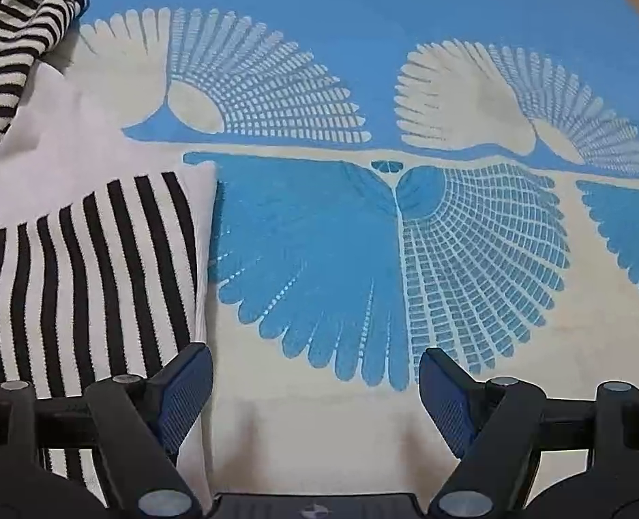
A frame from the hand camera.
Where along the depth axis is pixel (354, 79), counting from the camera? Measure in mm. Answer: About 375 mm.
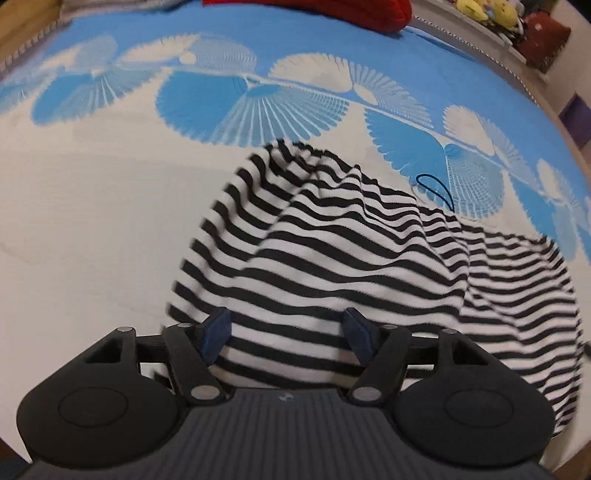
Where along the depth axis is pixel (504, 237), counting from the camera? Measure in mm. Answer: About 262 mm.
